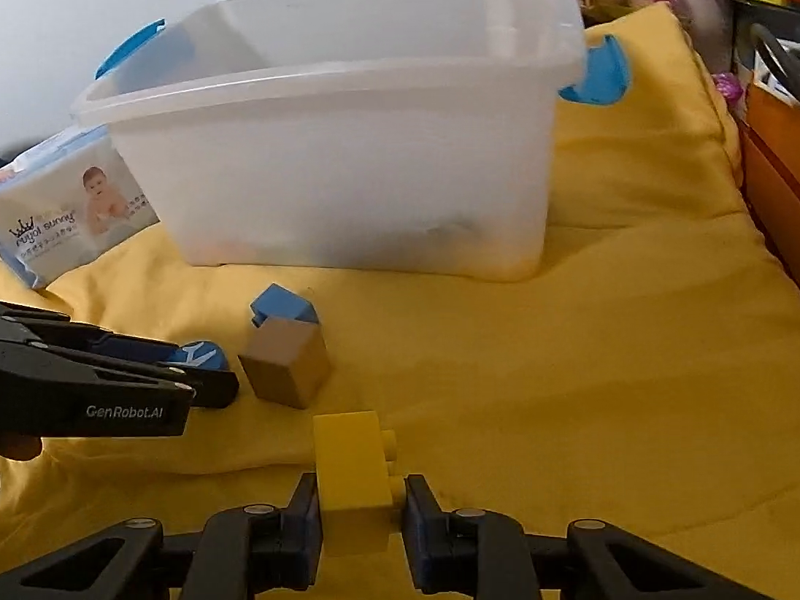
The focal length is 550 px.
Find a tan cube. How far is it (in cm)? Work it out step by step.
Location: (285, 355)
Opposite edges: (244, 349), (330, 372)
Span in pixels = √((330 - 244)² + (372 - 349)²) = 89 px
Physical span ≈ 4.2 cm
Distance from the camera = focal length · physical span / span in pixels = 550 · 4.2 / 89 = 26.0 cm
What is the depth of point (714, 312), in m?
0.236
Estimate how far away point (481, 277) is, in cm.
30.2
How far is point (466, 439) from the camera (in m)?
0.219
